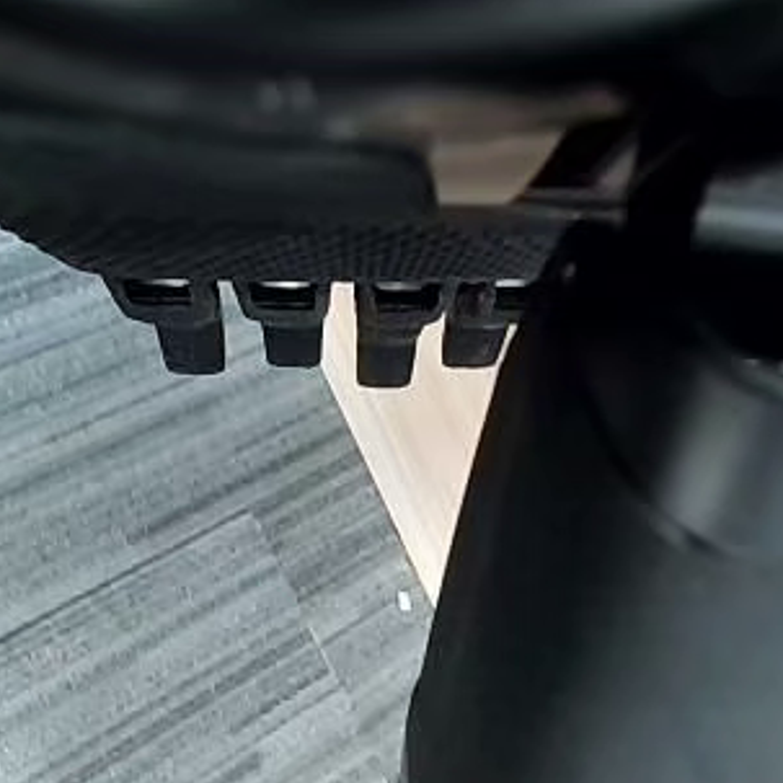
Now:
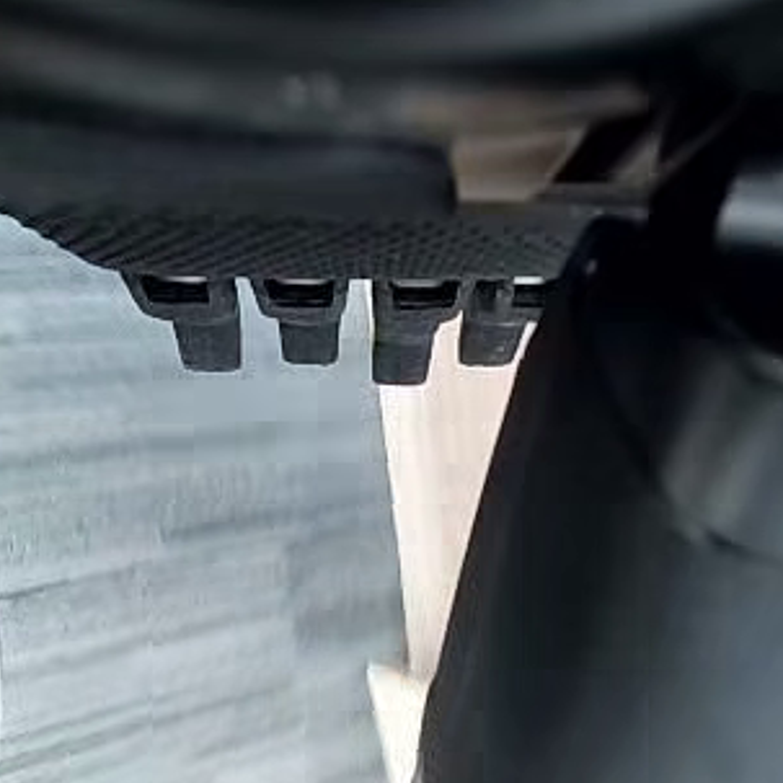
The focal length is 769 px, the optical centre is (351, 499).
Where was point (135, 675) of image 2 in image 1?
[148, 676]
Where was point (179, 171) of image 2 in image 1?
on the gripper
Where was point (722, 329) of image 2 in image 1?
on the gripper
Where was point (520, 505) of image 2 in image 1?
on the gripper
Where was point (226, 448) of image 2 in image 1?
[165, 430]
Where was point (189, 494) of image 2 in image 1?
[144, 488]
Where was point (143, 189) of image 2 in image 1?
on the gripper
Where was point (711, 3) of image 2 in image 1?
on the gripper
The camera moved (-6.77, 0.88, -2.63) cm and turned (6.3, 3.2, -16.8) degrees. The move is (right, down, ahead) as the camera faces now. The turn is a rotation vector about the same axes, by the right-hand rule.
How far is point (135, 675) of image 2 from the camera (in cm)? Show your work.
Match in image 1: (148, 676)
Lens distortion: small
With the camera's turn undone = (148, 676) rotated by (-6.3, -3.2, 16.8) degrees = (38, 694)
Shift in x = 38 - 135 = -97 px
Pixels from centre = 38 - 351 = -313 px
Depth = (focal length · move right - pixels from centre · move ahead) / shift = (769 · (-6.77) - (-313) · (-2.63)) / (-97) = (-5206.13 - 823.19) / (-97) = -6029.32 / (-97) = 62.2 cm
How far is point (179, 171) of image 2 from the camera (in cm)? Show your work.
Match in image 1: it moves with the camera, so can't triangulate
Estimated depth ≈ 5.4 cm
